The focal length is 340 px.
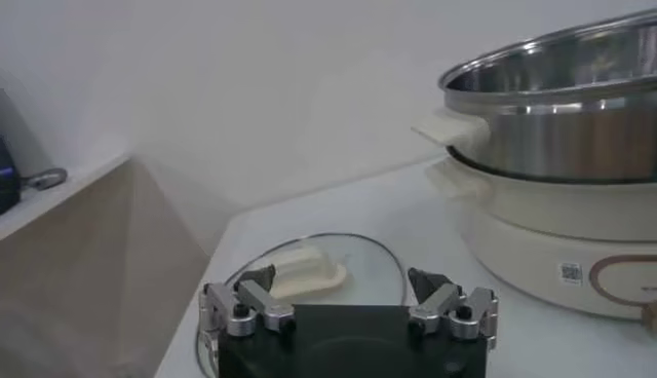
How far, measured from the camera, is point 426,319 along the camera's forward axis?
141 millimetres

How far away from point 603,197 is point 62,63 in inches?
33.28

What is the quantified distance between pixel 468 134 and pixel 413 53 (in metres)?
0.394

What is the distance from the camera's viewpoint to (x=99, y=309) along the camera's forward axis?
87.8 cm

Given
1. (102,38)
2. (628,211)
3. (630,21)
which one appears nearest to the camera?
(628,211)

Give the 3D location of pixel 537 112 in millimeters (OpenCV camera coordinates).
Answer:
(156, -61, 252)

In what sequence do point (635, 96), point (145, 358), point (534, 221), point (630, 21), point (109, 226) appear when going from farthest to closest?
point (145, 358) > point (109, 226) > point (630, 21) > point (534, 221) > point (635, 96)

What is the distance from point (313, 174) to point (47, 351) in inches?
36.13

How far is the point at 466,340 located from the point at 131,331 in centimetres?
102.0

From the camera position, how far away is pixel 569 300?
1.015 ft

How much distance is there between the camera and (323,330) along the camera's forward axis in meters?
0.142

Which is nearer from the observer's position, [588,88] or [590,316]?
[588,88]

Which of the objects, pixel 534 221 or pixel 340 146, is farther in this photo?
pixel 340 146

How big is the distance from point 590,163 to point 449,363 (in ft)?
0.680

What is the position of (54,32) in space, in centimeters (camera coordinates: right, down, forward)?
(-50.0, -29.6, 61.3)

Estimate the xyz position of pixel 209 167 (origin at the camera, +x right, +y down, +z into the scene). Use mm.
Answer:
(-254, -57, 724)

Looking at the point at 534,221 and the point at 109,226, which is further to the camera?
the point at 109,226

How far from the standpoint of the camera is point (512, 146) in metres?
0.279

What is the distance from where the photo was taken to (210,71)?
644 mm

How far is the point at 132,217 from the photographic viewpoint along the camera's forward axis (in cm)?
76.9

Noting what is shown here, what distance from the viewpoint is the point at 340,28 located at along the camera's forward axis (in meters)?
0.611

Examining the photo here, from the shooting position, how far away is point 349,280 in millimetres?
454

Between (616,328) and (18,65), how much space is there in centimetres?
97.4
